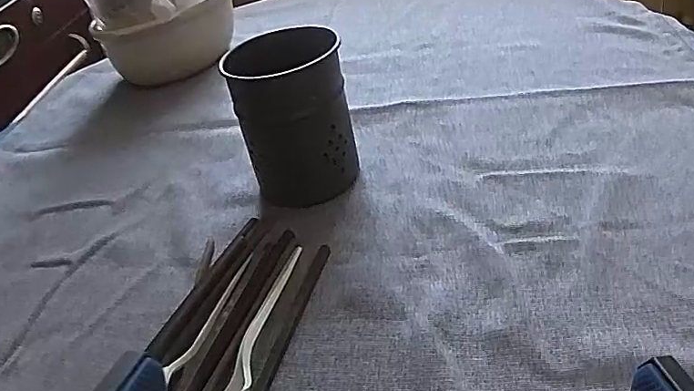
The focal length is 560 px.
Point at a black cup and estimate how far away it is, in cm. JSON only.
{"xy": [285, 82], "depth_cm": 32.4}
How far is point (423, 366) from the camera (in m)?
0.269
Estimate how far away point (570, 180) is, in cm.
36.8
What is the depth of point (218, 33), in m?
0.597
